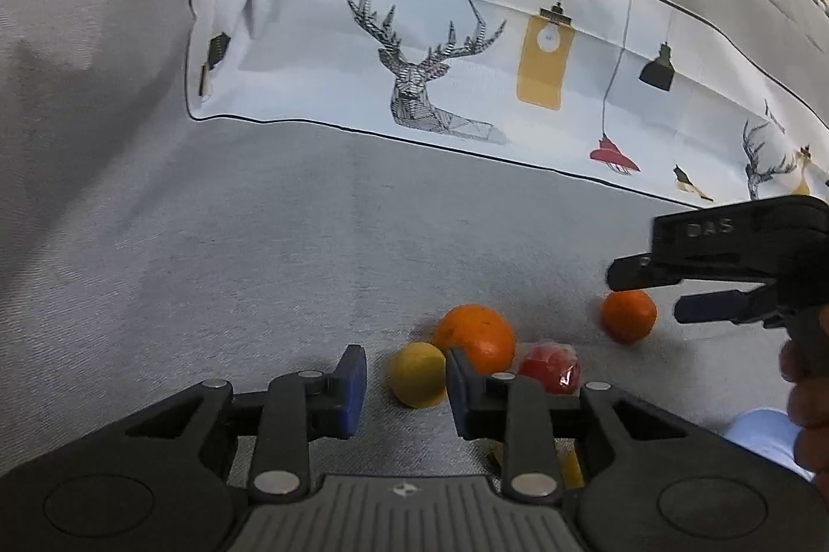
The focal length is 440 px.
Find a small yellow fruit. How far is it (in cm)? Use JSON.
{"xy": [417, 373], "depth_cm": 17.3}
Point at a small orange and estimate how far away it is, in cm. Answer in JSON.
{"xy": [629, 316], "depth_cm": 25.3}
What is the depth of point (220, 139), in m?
0.303
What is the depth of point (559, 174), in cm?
41.2
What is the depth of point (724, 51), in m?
0.462
